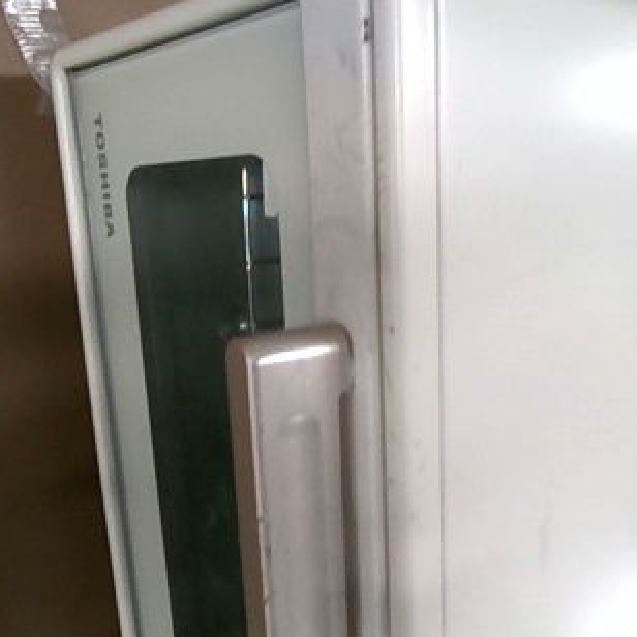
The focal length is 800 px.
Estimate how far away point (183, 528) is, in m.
0.282
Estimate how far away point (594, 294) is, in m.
0.218
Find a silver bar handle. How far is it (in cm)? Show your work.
Pixel: (286, 377)
Edge pixels: (240, 527), (343, 520)
Size in pixels = √((343 − 240)² + (527 − 520)²) = 103 px
True size ≈ 2.4 cm
Depth = focal length × true size / size in pixels = 800 × 2.4 / 103 = 18.6 cm
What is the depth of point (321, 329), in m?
0.183
